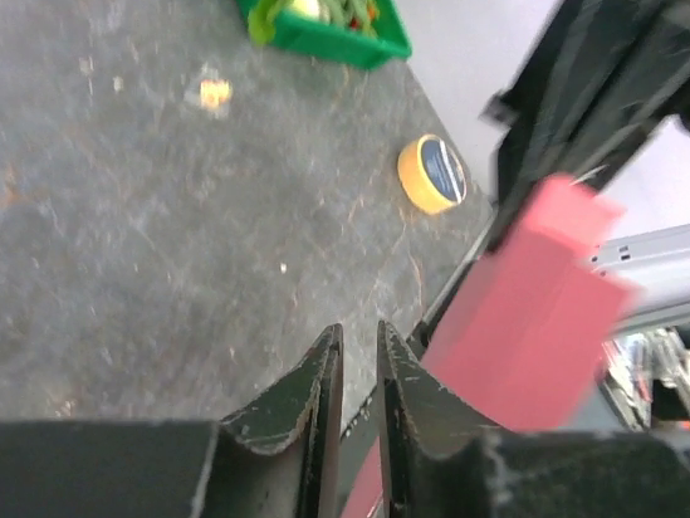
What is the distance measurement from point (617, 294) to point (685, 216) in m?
0.713

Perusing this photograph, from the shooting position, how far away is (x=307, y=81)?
1.907ft

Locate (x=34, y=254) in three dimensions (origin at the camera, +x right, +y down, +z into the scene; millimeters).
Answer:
(-198, -3, 320)

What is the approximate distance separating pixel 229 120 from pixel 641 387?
104.6cm

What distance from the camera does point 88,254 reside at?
0.343 m

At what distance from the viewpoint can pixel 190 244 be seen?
401mm

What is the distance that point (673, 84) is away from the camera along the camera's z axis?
0.196 metres

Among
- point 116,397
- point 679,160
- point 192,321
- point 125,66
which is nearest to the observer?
point 116,397

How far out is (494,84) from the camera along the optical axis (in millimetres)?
764

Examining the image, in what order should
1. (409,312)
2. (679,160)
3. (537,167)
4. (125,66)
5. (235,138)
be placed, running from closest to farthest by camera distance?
1. (537,167)
2. (125,66)
3. (235,138)
4. (409,312)
5. (679,160)

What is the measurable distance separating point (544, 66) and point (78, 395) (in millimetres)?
326

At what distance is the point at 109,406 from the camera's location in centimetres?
32.1

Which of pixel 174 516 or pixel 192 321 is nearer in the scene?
pixel 174 516

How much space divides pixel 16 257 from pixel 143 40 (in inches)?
8.97

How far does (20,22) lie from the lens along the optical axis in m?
0.365

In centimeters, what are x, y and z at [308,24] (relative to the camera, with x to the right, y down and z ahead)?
(-3.7, -24.1, 51.0)

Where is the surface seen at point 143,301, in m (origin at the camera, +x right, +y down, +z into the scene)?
(-0.144, 0.030, 0.359)

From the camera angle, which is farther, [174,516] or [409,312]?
[409,312]

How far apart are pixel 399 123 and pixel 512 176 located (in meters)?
0.499

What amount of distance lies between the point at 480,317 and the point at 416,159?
47.2 centimetres

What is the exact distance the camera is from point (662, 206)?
73.3cm

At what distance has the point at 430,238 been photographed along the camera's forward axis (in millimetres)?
657
